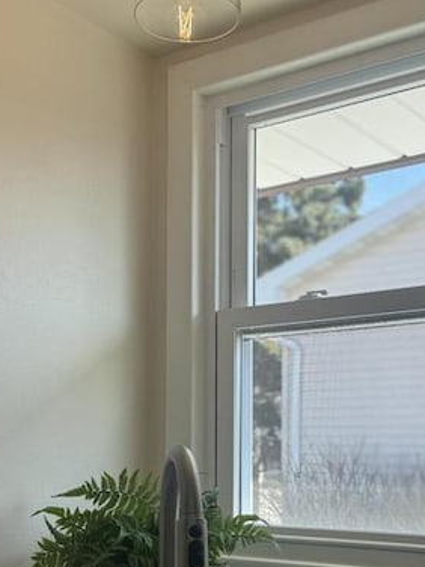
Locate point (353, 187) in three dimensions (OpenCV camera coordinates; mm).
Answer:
(289, -192, 1902)

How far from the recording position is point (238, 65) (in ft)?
6.54

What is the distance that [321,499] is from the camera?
1.80 metres

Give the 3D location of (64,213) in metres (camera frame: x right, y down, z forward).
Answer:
(-0.30, -0.14, 1.87)

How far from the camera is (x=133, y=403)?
1978mm

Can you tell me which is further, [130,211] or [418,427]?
[130,211]

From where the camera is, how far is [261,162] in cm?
205

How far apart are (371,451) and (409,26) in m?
0.81

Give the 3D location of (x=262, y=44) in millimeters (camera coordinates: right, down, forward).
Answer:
(105, -490, 1967)

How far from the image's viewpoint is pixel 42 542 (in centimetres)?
158

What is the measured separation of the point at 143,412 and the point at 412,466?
61 centimetres

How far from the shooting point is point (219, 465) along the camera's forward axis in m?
1.91

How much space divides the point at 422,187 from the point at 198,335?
56 cm

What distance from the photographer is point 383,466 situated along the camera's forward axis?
174 cm

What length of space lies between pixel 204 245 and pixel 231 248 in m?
0.06

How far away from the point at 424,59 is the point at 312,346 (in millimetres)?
598

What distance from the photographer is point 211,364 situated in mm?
1979

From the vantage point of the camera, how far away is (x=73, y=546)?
156 cm

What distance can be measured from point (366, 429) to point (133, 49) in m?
0.99
